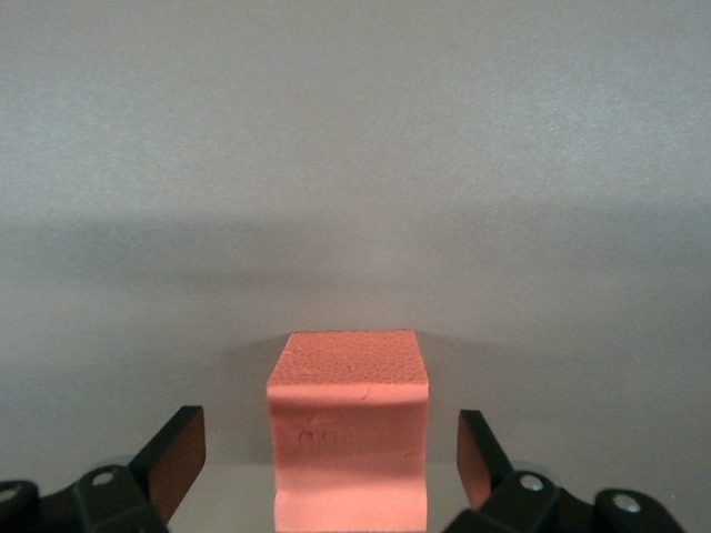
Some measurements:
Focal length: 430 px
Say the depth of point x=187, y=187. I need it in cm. 19.7 cm or so.
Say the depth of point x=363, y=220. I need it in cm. 19.8 cm or so.
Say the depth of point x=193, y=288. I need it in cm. 20.6 cm or so.
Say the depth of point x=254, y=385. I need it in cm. 21.5 cm or so.
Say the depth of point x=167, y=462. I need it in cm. 12.1 cm or so.
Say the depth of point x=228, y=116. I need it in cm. 19.1 cm or so.
